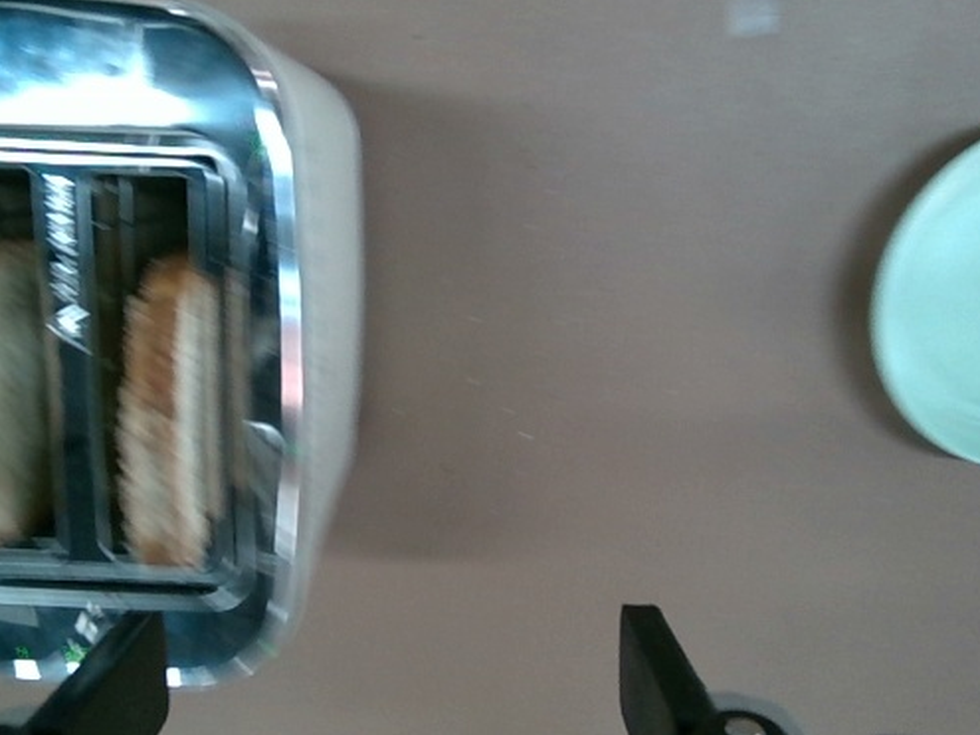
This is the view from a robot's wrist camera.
The lateral correction needed for the toaster is to the left.
The side offset from the fingertips to the pale mint-green plate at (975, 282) works out to thirty centimetres to the right.
The gripper's remaining advance to be level with the toaster is eight centimetres.
In the camera picture, the jaws need to travel toward the toaster by going up.
To line the gripper up with the pale mint-green plate in its own frame, it must move seven centimetres up.
Looking down the gripper's axis, the fingertips are behind the pale mint-green plate by twenty-seven centimetres.
